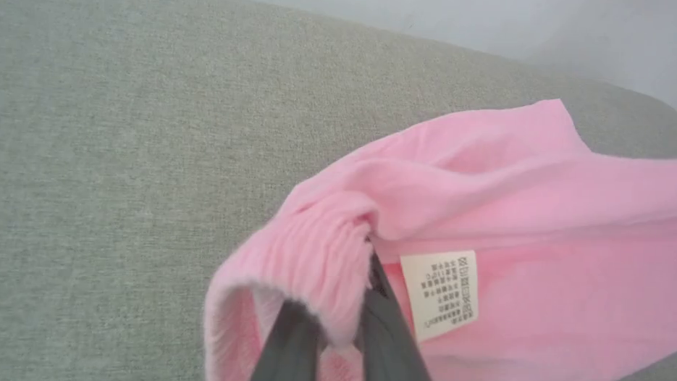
**I'm checking: the surface at (345, 56) further than 51 centimetres from the camera?**
No.

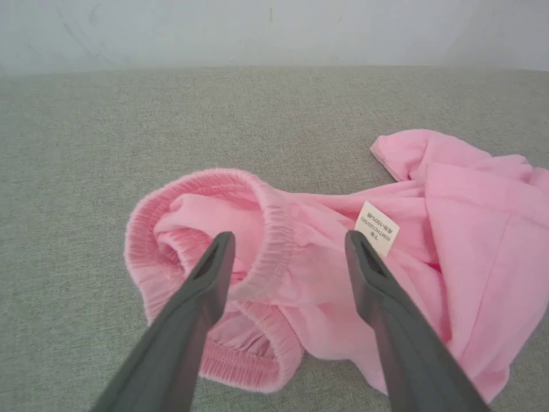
**I'm checking: the surface at (151, 249) further than 29 centimetres from the camera?**
No.

